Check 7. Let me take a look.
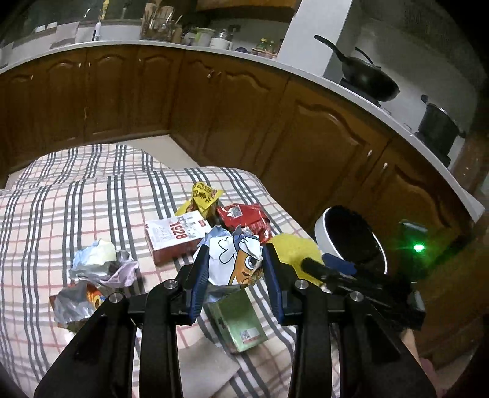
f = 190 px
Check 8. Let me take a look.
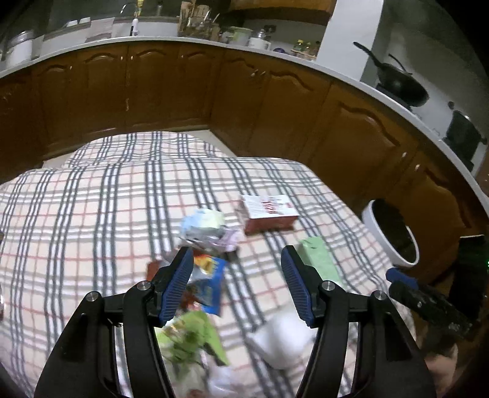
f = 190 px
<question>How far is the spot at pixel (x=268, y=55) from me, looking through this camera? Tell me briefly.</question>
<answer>It's about 808 millimetres away.</answer>
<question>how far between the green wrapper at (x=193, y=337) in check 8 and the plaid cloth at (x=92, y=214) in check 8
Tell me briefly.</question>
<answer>It comes to 214 millimetres.</answer>
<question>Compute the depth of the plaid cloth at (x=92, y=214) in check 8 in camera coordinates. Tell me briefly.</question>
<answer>Looks like 216 millimetres.</answer>
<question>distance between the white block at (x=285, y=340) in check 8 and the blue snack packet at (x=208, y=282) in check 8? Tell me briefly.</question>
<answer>About 96 millimetres apart.</answer>
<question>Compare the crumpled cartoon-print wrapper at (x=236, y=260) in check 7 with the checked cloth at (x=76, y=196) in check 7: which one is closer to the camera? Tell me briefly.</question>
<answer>The crumpled cartoon-print wrapper is in front.</answer>
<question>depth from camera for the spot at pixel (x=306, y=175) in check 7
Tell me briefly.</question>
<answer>719 millimetres, roughly.</answer>
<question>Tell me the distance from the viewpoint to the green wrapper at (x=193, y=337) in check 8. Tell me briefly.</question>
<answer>It's roughly 132 millimetres from the lens.</answer>
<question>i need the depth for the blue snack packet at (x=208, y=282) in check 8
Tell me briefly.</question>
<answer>172 millimetres, roughly.</answer>
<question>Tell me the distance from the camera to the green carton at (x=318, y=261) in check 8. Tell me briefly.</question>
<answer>203 millimetres from the camera.</answer>
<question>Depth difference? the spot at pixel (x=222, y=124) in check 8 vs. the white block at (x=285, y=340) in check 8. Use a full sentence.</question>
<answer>The spot at pixel (x=222, y=124) in check 8 sits 1226 millimetres further back.</answer>
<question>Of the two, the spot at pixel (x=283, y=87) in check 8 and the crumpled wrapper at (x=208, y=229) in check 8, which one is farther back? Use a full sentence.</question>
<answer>The spot at pixel (x=283, y=87) in check 8 is the more distant one.</answer>
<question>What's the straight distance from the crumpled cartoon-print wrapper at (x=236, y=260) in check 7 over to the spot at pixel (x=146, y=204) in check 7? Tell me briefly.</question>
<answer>I get 219 millimetres.</answer>
